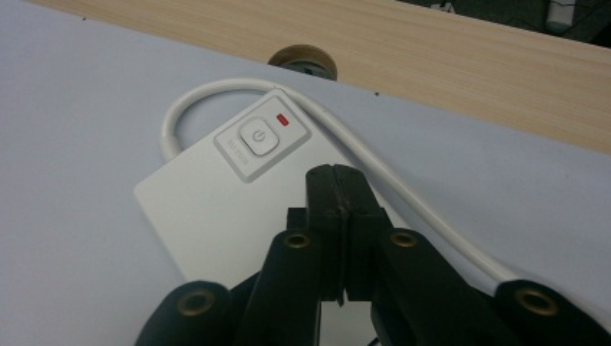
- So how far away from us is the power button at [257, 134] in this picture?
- 14 cm.
